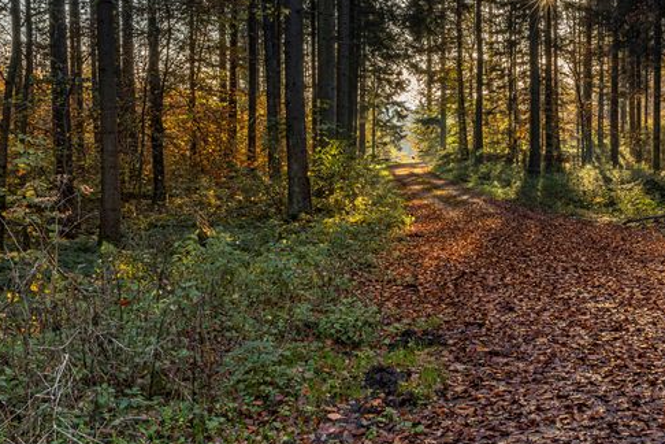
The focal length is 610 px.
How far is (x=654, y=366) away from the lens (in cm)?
520

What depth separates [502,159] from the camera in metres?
31.7

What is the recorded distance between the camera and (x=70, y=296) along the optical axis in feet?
18.7

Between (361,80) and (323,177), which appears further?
(361,80)

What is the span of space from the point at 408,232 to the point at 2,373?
967 cm

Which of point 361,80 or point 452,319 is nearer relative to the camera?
point 452,319

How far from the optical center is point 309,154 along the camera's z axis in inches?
683

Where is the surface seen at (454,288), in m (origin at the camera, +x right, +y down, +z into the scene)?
(1.77, 0.93, 8.61)

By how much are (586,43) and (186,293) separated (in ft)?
93.7

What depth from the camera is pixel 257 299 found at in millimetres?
7402

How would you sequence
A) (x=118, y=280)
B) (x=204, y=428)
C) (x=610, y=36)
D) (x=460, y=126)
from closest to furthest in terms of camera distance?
(x=204, y=428) → (x=118, y=280) → (x=610, y=36) → (x=460, y=126)

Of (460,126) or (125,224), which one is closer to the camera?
(125,224)

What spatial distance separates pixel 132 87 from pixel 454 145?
1141 inches

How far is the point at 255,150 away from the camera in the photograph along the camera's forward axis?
832 inches

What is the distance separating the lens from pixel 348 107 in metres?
20.8

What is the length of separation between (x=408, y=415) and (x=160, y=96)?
49.7ft

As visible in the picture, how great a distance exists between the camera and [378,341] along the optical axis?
6711 millimetres

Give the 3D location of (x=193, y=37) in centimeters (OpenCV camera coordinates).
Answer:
(-406, -570, 1947)

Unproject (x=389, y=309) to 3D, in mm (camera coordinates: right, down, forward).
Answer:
(767, 1068, 7832)

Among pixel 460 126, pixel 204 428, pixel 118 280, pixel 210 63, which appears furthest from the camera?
pixel 460 126

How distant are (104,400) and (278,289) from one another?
2.89m

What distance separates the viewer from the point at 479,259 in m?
10.3

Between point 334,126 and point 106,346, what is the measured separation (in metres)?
11.3
